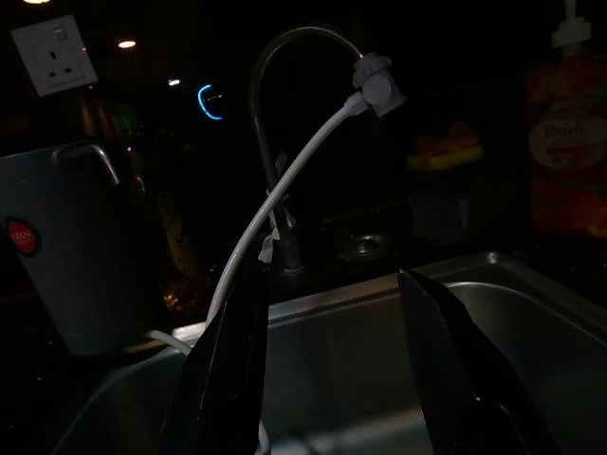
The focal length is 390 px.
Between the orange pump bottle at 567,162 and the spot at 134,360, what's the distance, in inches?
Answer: 20.9
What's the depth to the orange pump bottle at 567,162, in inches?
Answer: 15.8
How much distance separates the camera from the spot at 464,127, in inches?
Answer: 18.8
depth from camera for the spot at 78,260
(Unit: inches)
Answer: 15.6
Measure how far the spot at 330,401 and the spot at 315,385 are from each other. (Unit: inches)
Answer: 1.2
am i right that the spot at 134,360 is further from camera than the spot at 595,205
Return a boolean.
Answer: true
